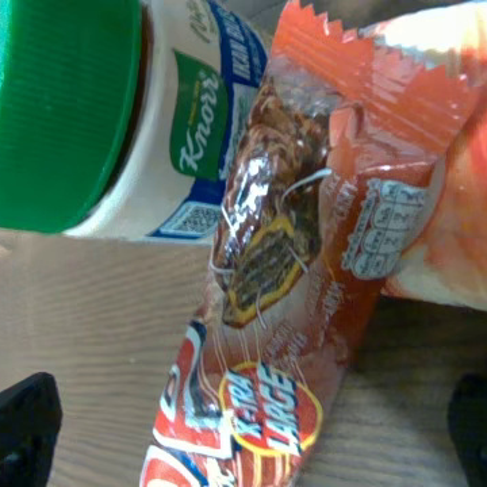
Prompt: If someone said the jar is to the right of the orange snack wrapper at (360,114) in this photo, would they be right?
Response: No

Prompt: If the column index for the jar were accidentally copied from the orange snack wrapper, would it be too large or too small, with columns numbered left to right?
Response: Too large

